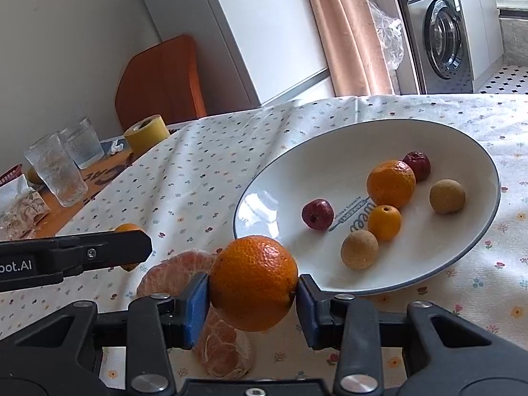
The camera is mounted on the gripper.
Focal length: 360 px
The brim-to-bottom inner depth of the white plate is 3.3 centimetres.
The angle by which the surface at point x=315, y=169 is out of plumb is 50°.
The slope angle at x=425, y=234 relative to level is 4°.
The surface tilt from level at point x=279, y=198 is 41°.
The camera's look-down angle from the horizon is 31°.
